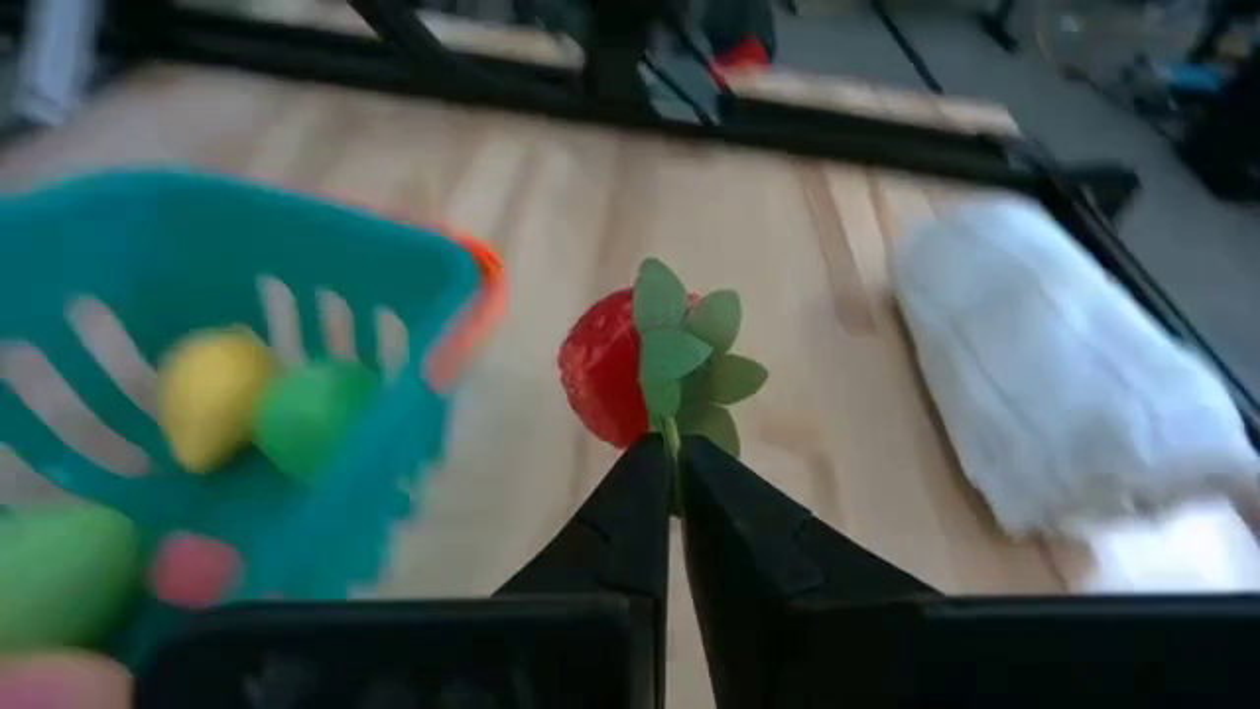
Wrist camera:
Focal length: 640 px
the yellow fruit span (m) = 0.06
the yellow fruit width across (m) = 0.04
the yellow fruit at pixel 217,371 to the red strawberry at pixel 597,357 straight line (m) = 0.19
